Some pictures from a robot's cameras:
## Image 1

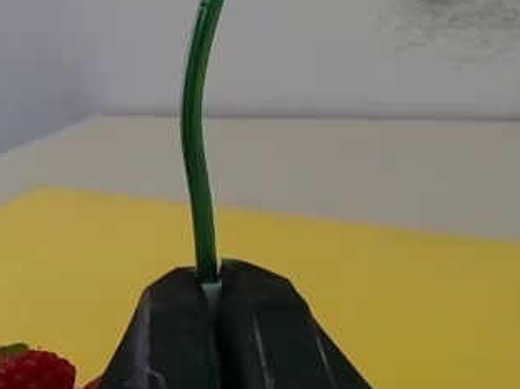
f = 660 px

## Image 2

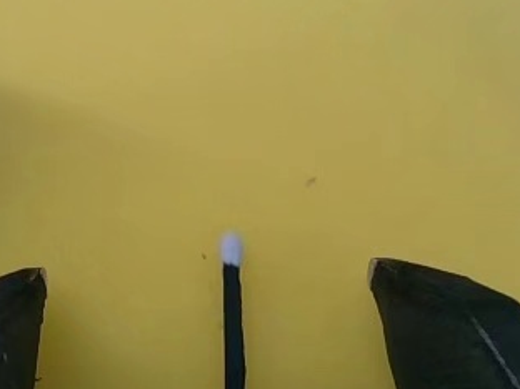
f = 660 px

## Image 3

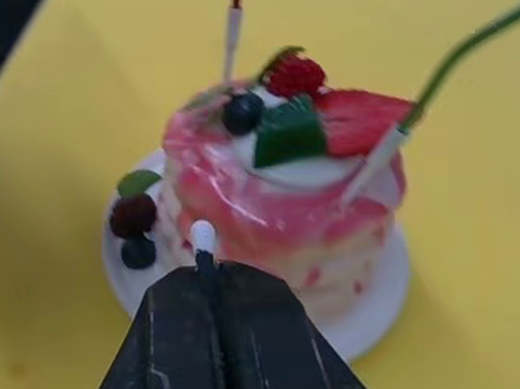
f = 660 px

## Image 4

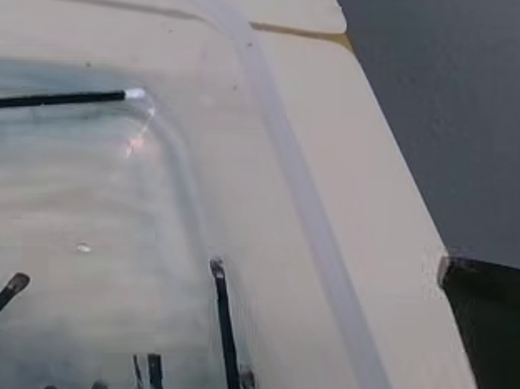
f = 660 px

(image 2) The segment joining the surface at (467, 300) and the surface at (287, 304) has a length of 3 cm.
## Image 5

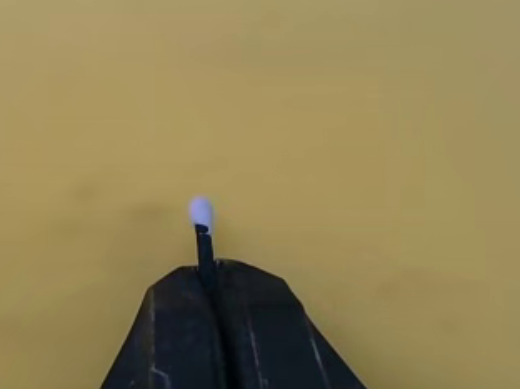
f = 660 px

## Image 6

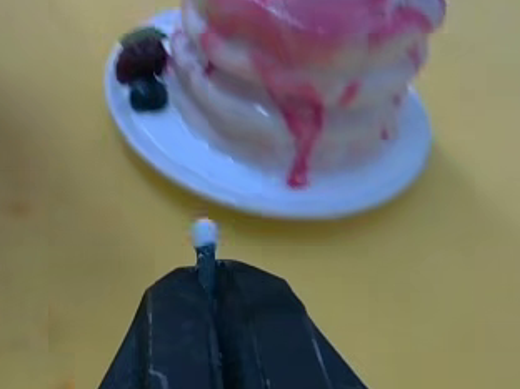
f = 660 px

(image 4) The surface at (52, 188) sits 19 cm from the camera.
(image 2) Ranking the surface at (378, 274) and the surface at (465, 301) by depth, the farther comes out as the surface at (378, 274).
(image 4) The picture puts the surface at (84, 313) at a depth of 17 cm.
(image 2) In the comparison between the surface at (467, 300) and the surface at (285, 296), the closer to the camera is the surface at (467, 300).
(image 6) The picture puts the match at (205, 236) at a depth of 11 cm.
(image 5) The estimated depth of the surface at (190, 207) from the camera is 11 cm.
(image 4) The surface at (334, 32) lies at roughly 33 cm from the camera.
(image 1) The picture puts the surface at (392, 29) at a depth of 64 cm.
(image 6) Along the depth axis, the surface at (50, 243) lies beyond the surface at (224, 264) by 11 cm.
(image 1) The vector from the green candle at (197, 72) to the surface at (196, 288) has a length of 4 cm.
